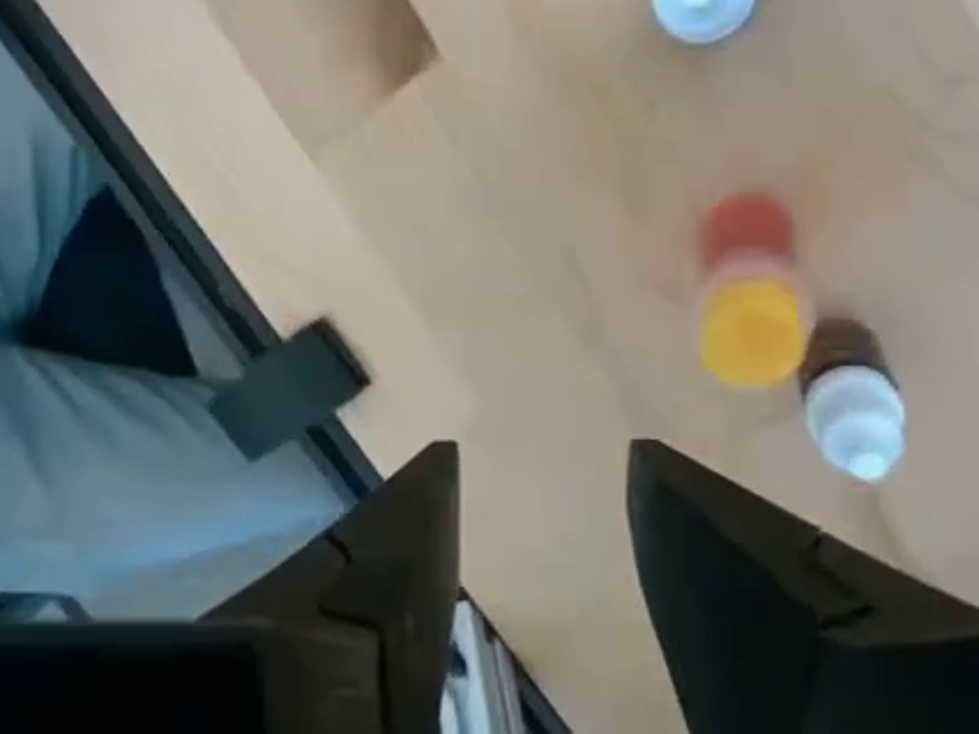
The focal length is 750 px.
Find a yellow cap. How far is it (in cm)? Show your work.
Pixel: (754, 337)
Edge pixels: (701, 332), (805, 332)
Size in pixels = 805 - 701 = 104 px
True size ≈ 1.7 cm
Depth = focal length · true size / size in pixels = 750 · 1.7 / 104 = 12.3 cm
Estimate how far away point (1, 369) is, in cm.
60.6
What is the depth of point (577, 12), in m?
0.168
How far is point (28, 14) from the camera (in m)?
0.213
